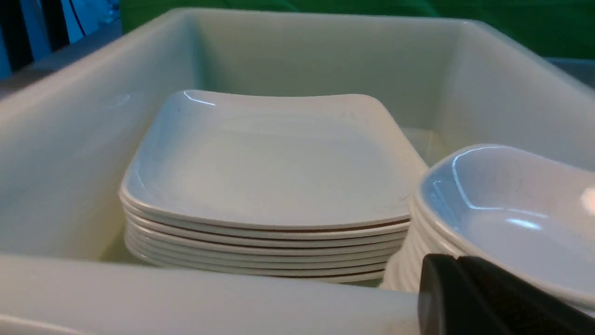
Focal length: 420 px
Query: Need the camera-distance difference: the spot at pixel 9,184 minus the spot at pixel 443,282. [cm] Leave out the unit.
Result: 13.9
Query: Hey, which is nearer the camera, the spot at pixel 268,81 or the spot at pixel 131,71?
Result: spot at pixel 131,71
Query: Is the spot at pixel 577,322 nearer to the camera than the spot at pixel 495,216, or the other way round?
Result: spot at pixel 577,322
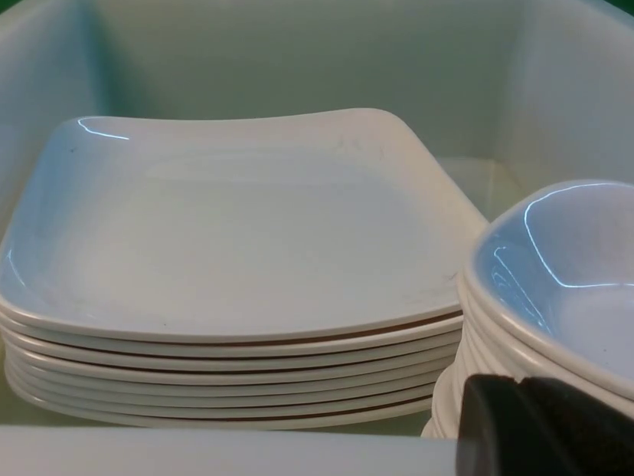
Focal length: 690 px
Query: Need the camera-distance difference: the spot at pixel 331,40 minus the spot at pixel 146,398. [cm] Leave out the unit.
Result: 24.5
Query: Hey, which is nearer the camera, the spot at pixel 219,352 or the spot at pixel 424,215?
Result: spot at pixel 219,352
Query: Is the spot at pixel 103,420 nearer to the camera than the spot at pixel 436,203, or the other way round?
Result: spot at pixel 103,420
